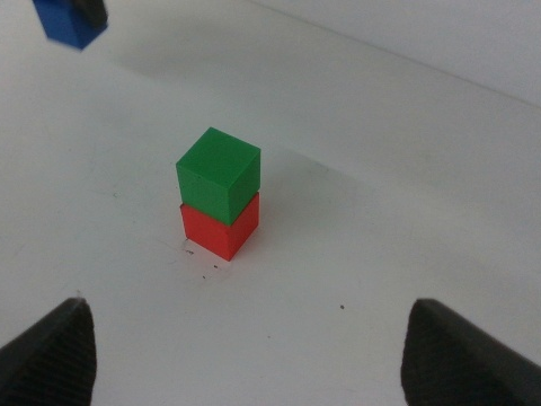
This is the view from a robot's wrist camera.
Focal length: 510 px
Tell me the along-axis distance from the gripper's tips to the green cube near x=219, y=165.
28.4cm
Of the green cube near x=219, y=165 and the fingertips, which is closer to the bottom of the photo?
the fingertips
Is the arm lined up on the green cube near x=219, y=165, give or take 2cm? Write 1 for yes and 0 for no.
0
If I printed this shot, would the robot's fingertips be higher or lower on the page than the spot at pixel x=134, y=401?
higher
